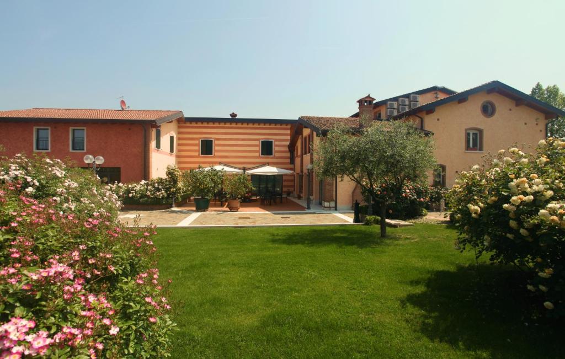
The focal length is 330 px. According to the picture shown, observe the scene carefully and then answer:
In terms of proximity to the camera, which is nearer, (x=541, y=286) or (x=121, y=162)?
(x=541, y=286)

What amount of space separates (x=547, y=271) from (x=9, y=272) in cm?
488

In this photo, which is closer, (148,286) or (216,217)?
(148,286)

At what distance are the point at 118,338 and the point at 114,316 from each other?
0.34 m

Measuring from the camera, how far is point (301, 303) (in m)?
4.88

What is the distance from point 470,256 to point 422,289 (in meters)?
2.62

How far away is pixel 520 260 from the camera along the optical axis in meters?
4.73

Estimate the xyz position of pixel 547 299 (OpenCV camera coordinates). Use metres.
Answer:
(3.17, 1.43, 3.98)

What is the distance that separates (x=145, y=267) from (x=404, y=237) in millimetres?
7917

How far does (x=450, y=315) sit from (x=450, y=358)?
1.11m

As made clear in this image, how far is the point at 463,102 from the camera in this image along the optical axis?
63.7ft

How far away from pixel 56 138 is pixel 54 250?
20958mm

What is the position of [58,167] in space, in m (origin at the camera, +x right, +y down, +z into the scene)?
(-4.97, -0.27, 7.38)

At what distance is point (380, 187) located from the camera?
12.4 meters

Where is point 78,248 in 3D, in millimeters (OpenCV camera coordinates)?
(-1911, 652, 3119)

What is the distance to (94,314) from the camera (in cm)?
215

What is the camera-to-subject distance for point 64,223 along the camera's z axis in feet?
11.3

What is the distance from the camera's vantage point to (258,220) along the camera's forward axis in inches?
560

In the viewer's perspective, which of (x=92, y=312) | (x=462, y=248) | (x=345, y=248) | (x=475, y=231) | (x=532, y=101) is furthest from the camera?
(x=532, y=101)

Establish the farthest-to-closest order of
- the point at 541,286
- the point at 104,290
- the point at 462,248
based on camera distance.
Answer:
the point at 462,248 > the point at 541,286 > the point at 104,290

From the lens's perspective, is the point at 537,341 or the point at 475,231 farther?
the point at 475,231

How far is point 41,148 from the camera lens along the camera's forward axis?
66.6ft

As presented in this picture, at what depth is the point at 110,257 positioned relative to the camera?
310cm
